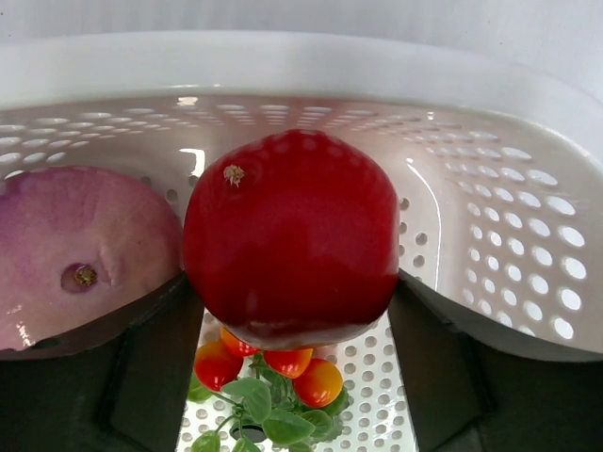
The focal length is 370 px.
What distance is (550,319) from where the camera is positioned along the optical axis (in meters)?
0.13

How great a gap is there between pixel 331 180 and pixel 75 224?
8.3 centimetres

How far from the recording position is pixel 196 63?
73 millimetres

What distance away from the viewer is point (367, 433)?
8.83 inches

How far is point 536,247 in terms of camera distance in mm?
131

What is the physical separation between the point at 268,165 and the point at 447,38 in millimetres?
105

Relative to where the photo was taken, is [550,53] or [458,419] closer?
[458,419]

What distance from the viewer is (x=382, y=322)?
0.20 m

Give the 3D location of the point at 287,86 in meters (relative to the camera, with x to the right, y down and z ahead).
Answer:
(-0.003, -0.030, 0.076)

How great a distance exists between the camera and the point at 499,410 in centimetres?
6.6

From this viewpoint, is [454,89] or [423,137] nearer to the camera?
[454,89]

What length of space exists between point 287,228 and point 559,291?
99mm

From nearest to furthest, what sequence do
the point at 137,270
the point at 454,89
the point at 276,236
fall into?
the point at 454,89
the point at 276,236
the point at 137,270

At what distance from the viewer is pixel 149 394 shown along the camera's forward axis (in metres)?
0.09

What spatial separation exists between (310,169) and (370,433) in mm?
191

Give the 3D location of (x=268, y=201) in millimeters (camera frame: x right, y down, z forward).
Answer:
(-10, -8, 102)

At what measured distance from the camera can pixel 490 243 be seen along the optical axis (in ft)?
0.52

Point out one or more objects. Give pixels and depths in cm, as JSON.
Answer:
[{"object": "white perforated basket", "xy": [490, 187], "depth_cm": 13.9}]
